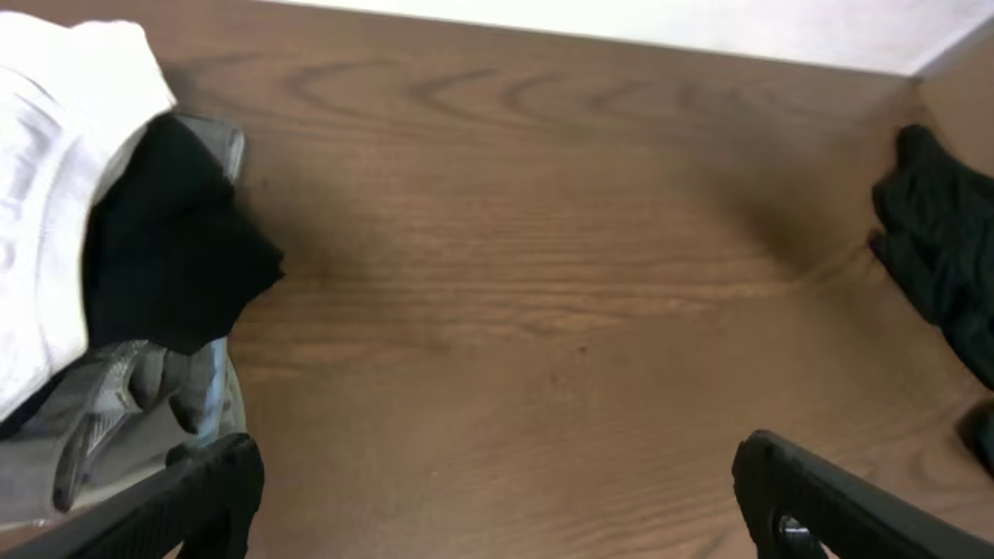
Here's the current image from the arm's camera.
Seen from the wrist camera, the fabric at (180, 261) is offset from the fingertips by 16.4 cm to the left.
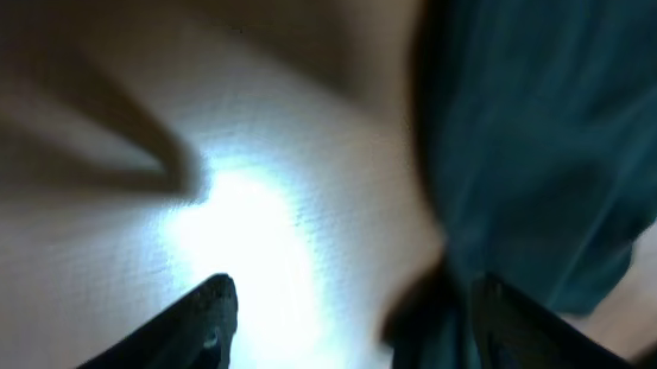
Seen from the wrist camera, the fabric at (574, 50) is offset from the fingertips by 9.4 cm to the right.
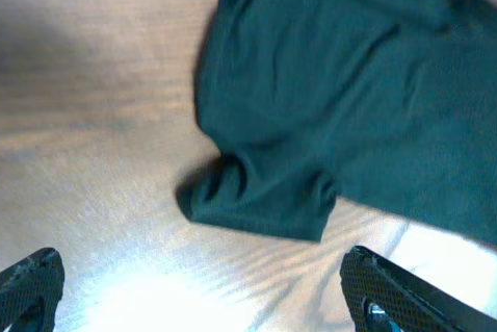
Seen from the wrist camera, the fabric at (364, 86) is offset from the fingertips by 19.0 cm to the right.
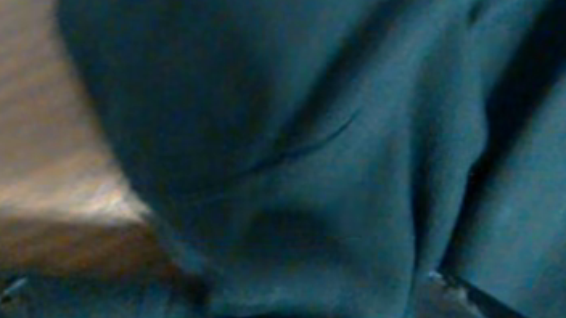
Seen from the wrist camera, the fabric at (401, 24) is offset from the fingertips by 5.3 cm to the right.
